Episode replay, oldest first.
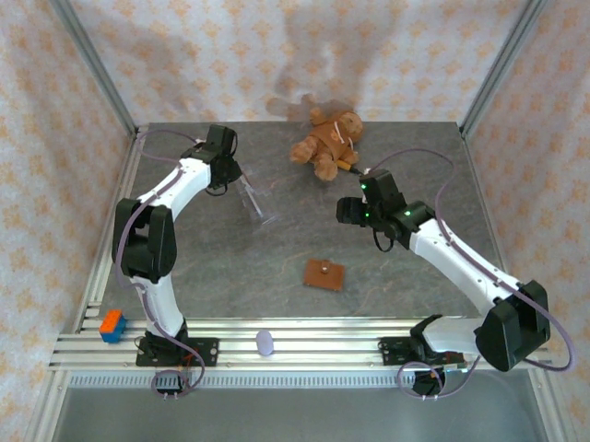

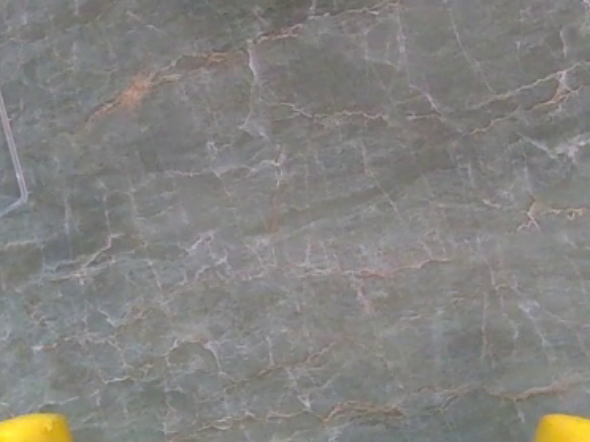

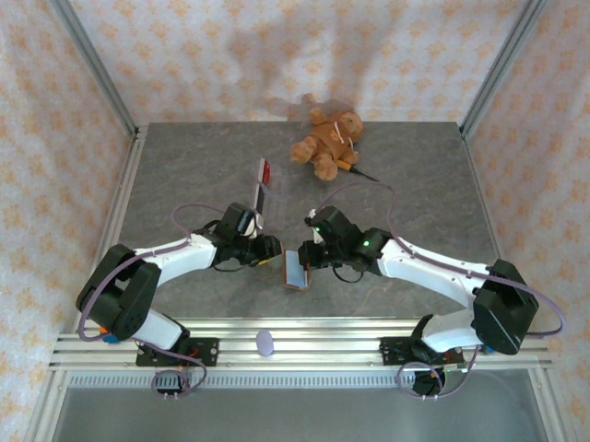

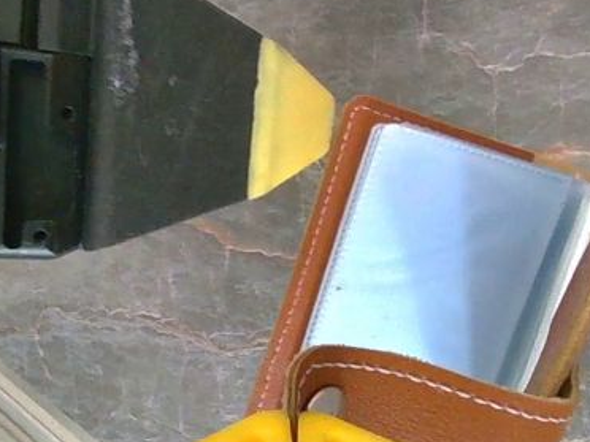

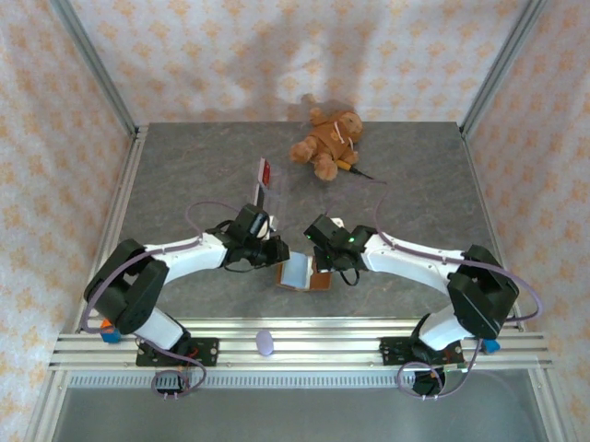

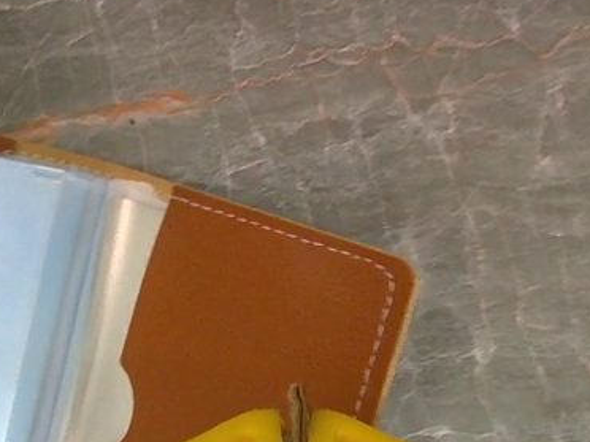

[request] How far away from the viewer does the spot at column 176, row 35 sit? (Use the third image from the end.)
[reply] 12.6 cm
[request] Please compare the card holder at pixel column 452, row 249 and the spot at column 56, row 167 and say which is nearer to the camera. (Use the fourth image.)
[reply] The spot at column 56, row 167
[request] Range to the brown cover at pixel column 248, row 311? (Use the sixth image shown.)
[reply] 14.1 cm
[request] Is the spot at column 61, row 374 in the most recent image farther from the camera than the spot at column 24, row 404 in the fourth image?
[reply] No
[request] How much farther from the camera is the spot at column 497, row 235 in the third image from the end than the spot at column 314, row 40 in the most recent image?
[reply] 2.4 cm
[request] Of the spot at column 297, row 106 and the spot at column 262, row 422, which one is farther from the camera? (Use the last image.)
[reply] The spot at column 297, row 106
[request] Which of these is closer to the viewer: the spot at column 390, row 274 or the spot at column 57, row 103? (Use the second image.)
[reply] The spot at column 390, row 274
